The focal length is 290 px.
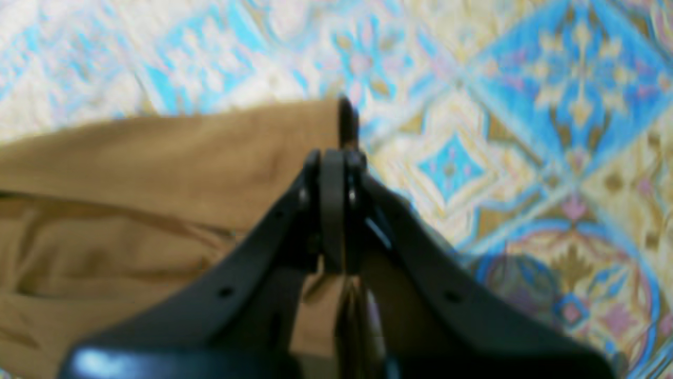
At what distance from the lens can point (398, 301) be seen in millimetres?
75

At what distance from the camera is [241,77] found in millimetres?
203

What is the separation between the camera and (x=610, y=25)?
6.30 inches

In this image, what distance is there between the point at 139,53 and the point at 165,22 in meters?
0.03

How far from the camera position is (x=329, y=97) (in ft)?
0.61

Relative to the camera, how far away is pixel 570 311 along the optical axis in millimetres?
136

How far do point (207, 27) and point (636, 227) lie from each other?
293 millimetres

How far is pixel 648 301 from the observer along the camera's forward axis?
13.1 cm

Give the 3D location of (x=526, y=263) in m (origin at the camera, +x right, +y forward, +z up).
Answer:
(0.096, 0.144, -0.037)

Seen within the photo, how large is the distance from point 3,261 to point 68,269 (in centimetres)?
5.0

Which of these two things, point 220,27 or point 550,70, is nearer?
point 550,70

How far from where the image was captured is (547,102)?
158mm

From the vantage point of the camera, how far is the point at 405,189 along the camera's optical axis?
16.4cm

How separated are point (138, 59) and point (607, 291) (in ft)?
1.10

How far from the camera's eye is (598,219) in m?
0.14

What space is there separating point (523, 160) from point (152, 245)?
21.2cm

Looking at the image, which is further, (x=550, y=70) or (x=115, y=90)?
(x=115, y=90)

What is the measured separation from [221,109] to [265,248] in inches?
6.33

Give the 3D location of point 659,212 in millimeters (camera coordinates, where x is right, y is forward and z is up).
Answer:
(157, 137, -11)

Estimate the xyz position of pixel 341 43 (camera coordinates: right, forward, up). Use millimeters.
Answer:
(4, 192, 98)
